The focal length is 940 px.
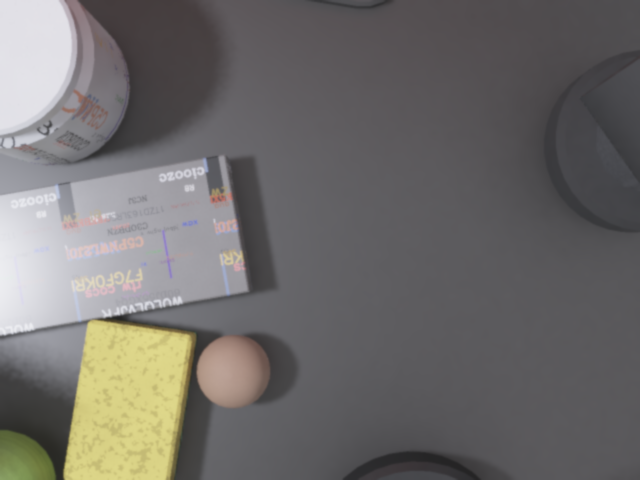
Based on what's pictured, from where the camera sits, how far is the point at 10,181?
0.537 meters

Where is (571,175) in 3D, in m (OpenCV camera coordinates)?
(0.135, -0.035, 0.503)

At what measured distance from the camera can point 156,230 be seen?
51.1 centimetres

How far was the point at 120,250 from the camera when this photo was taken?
510mm

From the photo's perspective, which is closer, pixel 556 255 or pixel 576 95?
pixel 576 95

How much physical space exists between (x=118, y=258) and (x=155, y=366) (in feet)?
0.203

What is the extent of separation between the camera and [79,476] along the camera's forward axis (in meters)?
0.505

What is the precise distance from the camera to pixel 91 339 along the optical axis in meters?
0.507

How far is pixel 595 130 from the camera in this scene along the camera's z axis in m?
0.503

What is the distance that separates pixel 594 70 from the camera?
0.506m

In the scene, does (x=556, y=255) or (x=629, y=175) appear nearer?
(x=629, y=175)

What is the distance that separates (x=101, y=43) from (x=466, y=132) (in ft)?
0.682

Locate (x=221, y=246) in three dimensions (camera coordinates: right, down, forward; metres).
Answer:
(-0.054, 0.004, 0.511)

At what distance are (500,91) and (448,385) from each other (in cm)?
17.1

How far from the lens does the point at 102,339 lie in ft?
1.663

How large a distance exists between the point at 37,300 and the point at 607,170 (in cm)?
31.4

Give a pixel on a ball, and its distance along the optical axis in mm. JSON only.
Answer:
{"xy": [233, 371], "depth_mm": 496}

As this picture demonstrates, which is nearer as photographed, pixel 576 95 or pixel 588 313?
pixel 576 95
